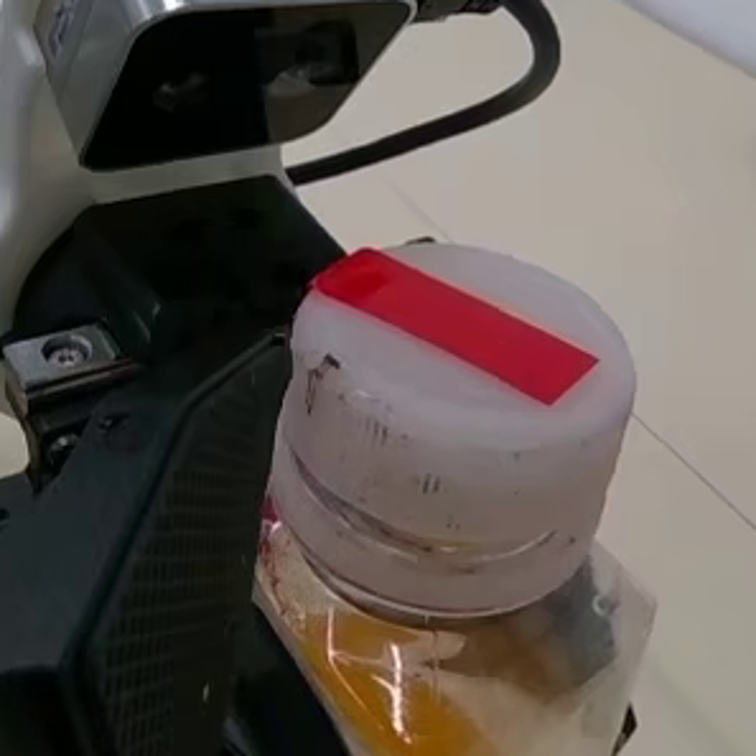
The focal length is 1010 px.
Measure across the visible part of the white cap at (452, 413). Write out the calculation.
Real size ~ 4.8 cm
Endpoints: (409, 607), (488, 252)
Size in pixels = sqrt((488 - 409)**2 + (607 - 252)**2) = 364 px
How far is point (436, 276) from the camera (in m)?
0.13
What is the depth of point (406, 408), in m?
0.11
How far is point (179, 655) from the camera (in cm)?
7.1
